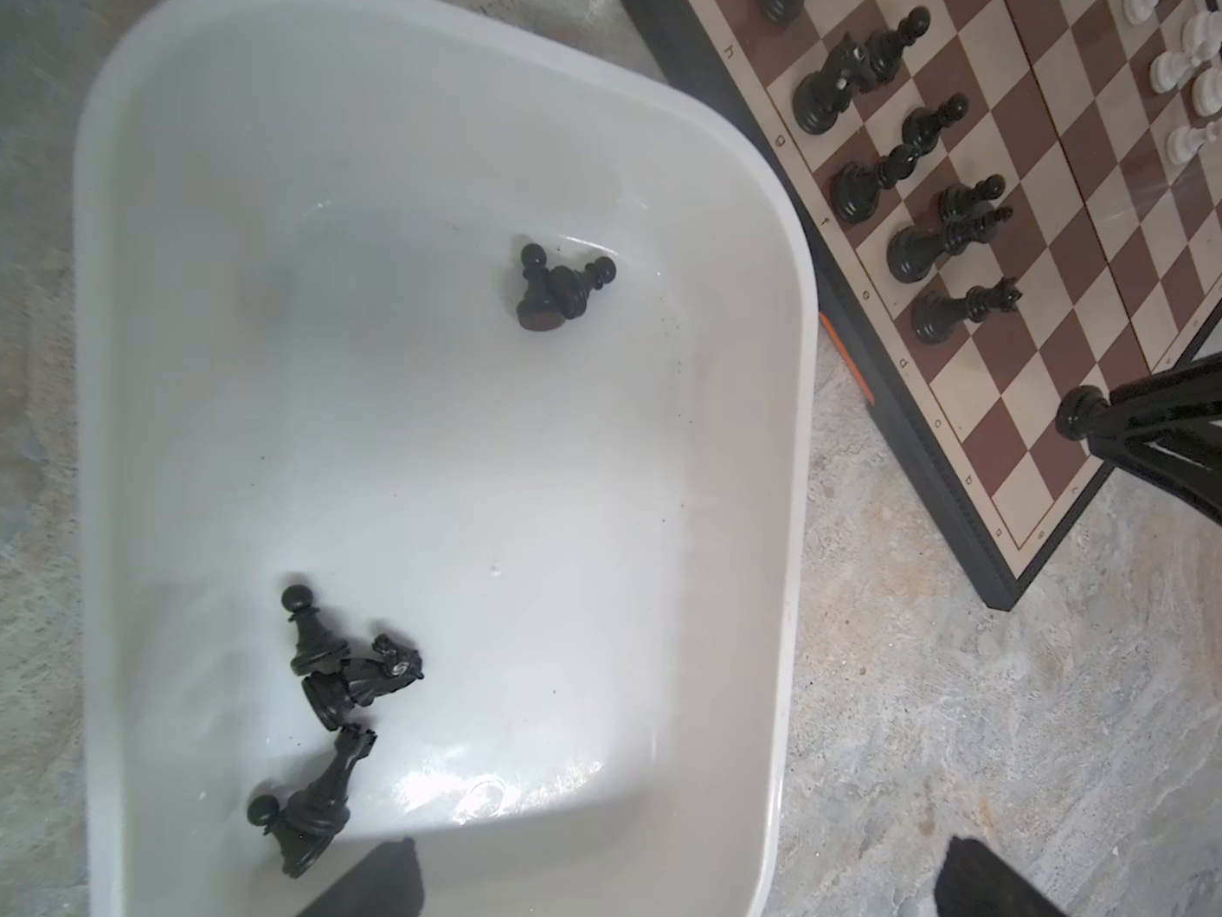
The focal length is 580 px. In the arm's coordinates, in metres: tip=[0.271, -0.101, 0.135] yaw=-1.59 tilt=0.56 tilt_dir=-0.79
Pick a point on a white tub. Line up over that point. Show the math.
White tub: at (527, 498)
Spot straight below the gripper: (532, 664)
Gap right in the image ≈ -0.001 m
Gap up in the image ≈ 0.056 m
Image right, in the arm's axes = (cos(yaw), sin(yaw)) = (cos(-1.59), sin(-1.59)) = (-0.019, -1.000)
Image up, in the arm's axes = (-sin(yaw), cos(yaw)) = (1.000, -0.019)
Move = gap right × image right + gap up × image up = -0.001 × (-0.019, -1.000) + 0.056 × (1.000, -0.019) = (0.056, 0.000) m
Goal = tip + move = (0.271, -0.101) + (0.056, 0.000) = (0.327, -0.101) m
Distance to move = √(0.056² + 0.000²) = 0.056 m
Lined up already (within 0.02 m)? 0.056 ≥ 0.02, so no
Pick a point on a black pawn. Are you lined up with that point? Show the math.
Black pawn: at (856, 184)
Spot straight below the gripper: (532, 664)
Gap right in the image ≈ 0.118 m
Gap up in the image ≈ 0.165 m
Image right, in the arm's axes = (cos(yaw), sin(yaw)) = (cos(-1.59), sin(-1.59)) = (-0.019, -1.000)
Image up, in the arm's axes = (-sin(yaw), cos(yaw)) = (1.000, -0.019)
Move = gap right × image right + gap up × image up = 0.118 × (-0.019, -1.000) + 0.165 × (1.000, -0.019) = (0.163, -0.121) m
Goal = tip + move = (0.271, -0.101) + (0.163, -0.121) = (0.434, -0.222) m
Distance to move = √(0.163² + (-0.121)²) = 0.203 m
Lined up (within 0.02 m)? 0.203 ≥ 0.02, so no
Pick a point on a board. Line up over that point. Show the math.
Board: at (1133, 242)
Spot straight below the gripper: (532, 664)
Gap right in the image ≈ 0.300 m
Gap up in the image ≈ 0.177 m
Image right, in the arm's axes = (cos(yaw), sin(yaw)) = (cos(-1.59), sin(-1.59)) = (-0.019, -1.000)
Image up, in the arm's axes = (-sin(yaw), cos(yaw)) = (1.000, -0.019)
Move = gap right × image right + gap up × image up = 0.300 × (-0.019, -1.000) + 0.177 × (1.000, -0.019) = (0.171, -0.303) m
Goal = tip + move = (0.271, -0.101) + (0.171, -0.303) = (0.442, -0.404) m
Distance to move = √(0.171² + (-0.303)²) = 0.348 m
Lined up already (within 0.02 m)? 0.348 ≥ 0.02, so no
